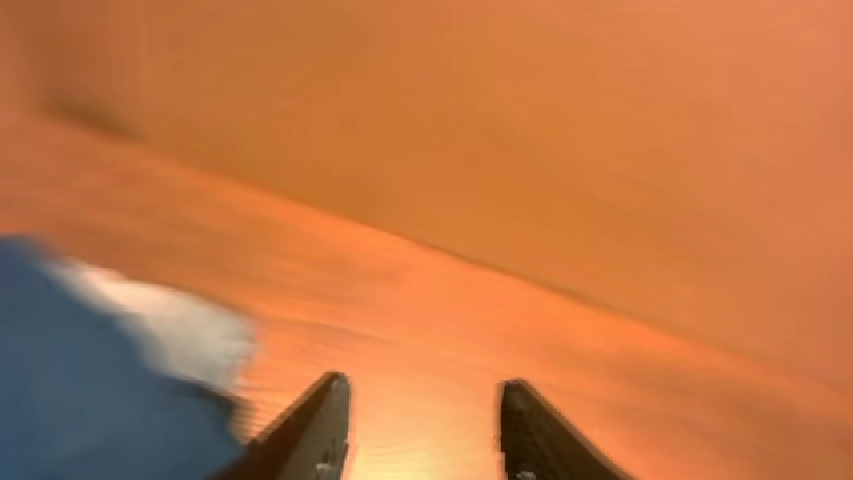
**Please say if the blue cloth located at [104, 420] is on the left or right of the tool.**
Left

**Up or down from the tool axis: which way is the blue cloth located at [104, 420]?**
Down

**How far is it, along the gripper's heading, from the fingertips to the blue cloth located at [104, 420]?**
0.147 metres

